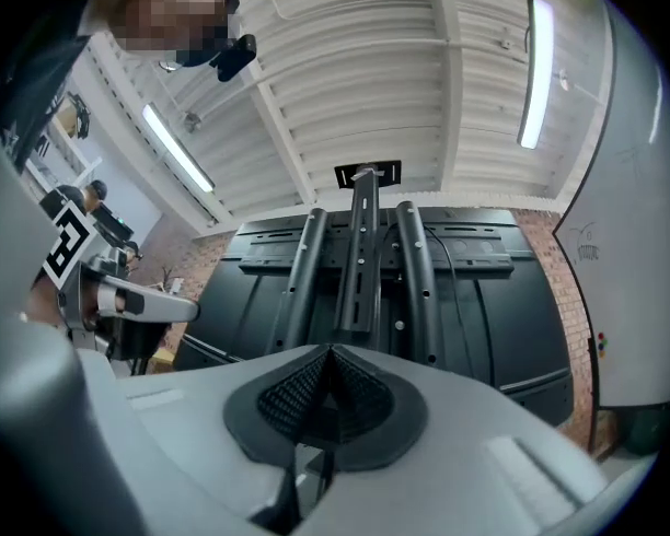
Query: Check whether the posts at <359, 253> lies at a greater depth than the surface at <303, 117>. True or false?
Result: false
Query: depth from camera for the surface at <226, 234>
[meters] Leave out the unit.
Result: 2.002
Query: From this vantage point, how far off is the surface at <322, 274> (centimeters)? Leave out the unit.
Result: 34.7
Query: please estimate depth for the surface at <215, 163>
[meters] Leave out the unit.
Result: 1.506
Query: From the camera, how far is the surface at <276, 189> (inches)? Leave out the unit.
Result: 71.9
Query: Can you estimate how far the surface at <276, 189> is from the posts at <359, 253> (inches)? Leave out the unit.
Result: 75.1
